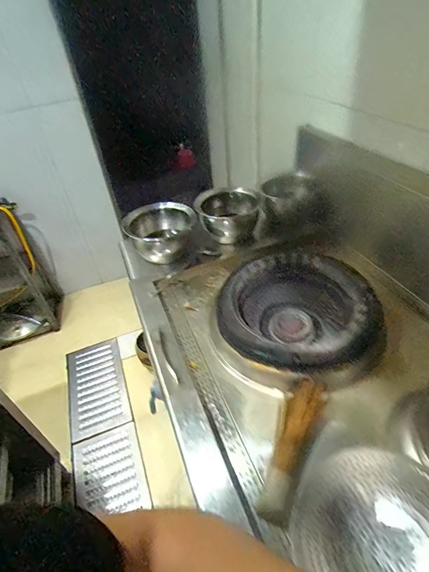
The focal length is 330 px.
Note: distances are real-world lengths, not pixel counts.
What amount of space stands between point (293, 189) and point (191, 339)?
0.719 metres

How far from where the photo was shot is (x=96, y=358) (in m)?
1.879

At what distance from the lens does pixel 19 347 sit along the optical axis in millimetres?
1868

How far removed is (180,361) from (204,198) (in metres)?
0.684

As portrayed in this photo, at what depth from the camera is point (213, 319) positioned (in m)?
1.014

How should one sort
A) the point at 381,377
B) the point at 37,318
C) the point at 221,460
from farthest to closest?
the point at 37,318 > the point at 381,377 > the point at 221,460

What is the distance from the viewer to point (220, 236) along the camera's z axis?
1252mm

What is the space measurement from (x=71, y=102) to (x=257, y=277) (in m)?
1.266

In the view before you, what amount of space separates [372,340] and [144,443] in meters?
1.156

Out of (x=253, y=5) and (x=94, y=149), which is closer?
(x=253, y=5)

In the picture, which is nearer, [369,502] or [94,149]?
[369,502]

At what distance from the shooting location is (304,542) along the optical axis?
58.6cm

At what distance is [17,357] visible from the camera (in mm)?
1803

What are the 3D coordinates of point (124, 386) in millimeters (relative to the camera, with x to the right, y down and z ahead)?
(-480, 537, 1749)

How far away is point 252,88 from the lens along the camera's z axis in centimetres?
170.1

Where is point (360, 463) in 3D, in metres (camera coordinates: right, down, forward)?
(0.281, 0.341, 0.629)

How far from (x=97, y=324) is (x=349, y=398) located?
1.653 metres

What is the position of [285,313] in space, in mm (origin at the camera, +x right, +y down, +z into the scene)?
(231, 90, 1069)

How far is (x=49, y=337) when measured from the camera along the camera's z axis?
77.68 inches

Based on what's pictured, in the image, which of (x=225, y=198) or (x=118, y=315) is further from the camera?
(x=118, y=315)

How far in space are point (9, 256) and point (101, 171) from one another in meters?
0.672

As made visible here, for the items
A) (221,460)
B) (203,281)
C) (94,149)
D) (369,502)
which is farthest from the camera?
(94,149)

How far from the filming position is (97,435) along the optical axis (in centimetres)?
153.5
